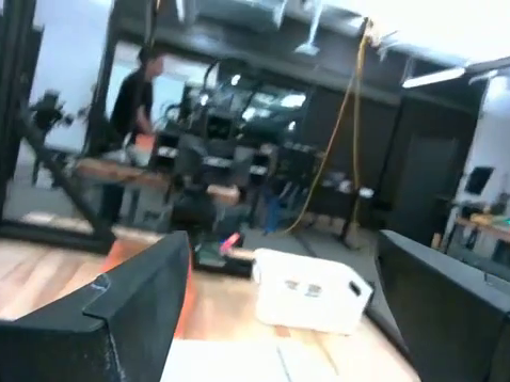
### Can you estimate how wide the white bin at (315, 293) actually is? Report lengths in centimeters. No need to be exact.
About 18 centimeters

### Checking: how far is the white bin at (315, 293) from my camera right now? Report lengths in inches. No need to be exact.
About 24 inches

